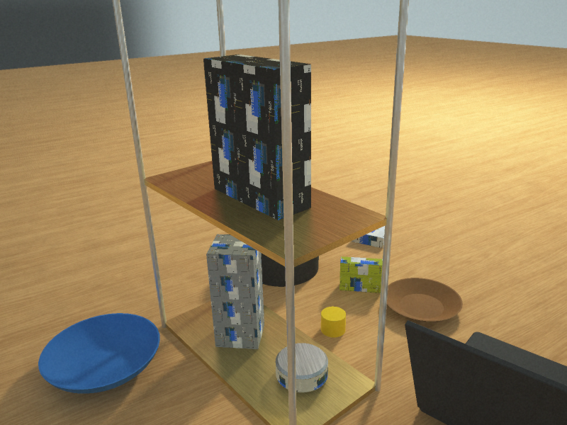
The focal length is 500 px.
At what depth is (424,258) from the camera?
3.854ft

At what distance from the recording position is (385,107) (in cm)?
265.7

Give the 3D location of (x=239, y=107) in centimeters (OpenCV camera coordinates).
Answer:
(-5.8, -14.1, 66.6)

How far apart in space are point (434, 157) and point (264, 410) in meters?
1.358

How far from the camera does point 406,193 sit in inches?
60.85

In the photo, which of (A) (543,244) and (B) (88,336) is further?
(A) (543,244)

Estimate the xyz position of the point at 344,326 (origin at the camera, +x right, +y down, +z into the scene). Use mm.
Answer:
(112, 212, 920)

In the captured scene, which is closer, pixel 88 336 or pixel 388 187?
pixel 388 187

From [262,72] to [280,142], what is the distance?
0.088 m

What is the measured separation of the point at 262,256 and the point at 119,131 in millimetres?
1534

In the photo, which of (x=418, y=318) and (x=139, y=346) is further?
(x=418, y=318)

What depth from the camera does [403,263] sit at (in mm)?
1159

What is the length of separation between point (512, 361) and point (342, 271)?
35.5 centimetres

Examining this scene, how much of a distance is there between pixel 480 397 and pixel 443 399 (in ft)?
0.241

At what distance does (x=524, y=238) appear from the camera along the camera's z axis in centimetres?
125.7

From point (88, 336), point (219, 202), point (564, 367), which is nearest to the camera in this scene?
point (219, 202)

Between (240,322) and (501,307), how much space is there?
0.525 metres

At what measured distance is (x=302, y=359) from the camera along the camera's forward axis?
0.800 metres

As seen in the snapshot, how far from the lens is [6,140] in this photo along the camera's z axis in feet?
7.299

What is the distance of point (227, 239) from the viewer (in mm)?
852

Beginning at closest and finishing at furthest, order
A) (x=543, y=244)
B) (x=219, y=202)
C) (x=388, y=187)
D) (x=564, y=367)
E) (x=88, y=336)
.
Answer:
(x=388, y=187) < (x=219, y=202) < (x=564, y=367) < (x=88, y=336) < (x=543, y=244)

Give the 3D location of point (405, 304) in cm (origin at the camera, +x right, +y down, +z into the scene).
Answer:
(24.5, 18.5, 100.2)

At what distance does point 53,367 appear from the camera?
2.729 ft
